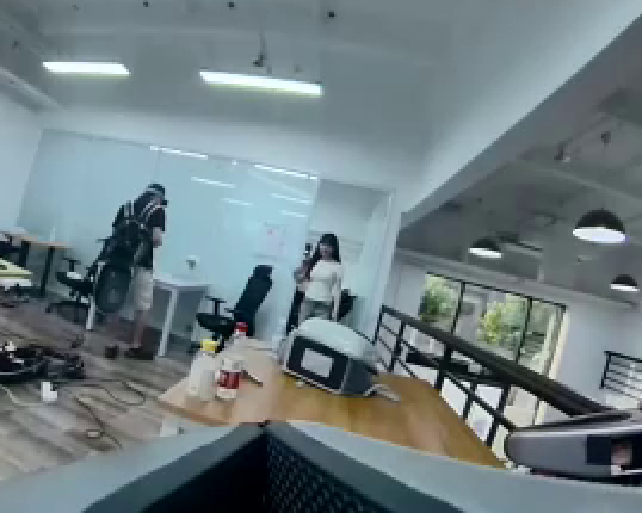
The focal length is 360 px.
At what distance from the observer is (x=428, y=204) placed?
11.980 feet

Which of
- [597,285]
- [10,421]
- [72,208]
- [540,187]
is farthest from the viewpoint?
[597,285]

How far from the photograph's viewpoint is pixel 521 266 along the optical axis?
653.6 centimetres

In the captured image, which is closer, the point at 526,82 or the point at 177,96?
the point at 526,82

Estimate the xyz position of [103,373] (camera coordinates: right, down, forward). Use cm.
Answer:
(-169.5, 95.8, 249.2)

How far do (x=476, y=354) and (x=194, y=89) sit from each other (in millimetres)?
4609

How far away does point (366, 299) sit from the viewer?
180.66 inches

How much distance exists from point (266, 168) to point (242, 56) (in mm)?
1458

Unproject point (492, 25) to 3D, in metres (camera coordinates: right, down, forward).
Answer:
(1.300, -1.655, 2.288)

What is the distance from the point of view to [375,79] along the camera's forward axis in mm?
4113

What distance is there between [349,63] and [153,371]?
12.601 ft

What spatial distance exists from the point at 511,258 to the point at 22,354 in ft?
23.490

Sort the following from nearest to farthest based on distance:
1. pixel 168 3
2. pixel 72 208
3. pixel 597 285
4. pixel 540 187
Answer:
1. pixel 168 3
2. pixel 72 208
3. pixel 540 187
4. pixel 597 285

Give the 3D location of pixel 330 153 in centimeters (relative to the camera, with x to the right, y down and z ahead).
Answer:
(13.3, -126.5, 437.9)

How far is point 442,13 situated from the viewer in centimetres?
296.9

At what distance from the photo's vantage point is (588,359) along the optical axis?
22.056ft

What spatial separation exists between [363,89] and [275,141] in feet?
4.346

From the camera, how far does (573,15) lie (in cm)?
127.1

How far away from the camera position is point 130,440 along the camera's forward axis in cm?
176.8

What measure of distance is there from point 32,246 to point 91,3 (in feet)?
11.159

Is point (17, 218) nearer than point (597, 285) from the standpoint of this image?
Yes

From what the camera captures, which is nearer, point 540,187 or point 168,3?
point 168,3

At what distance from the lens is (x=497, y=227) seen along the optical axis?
633.6 centimetres
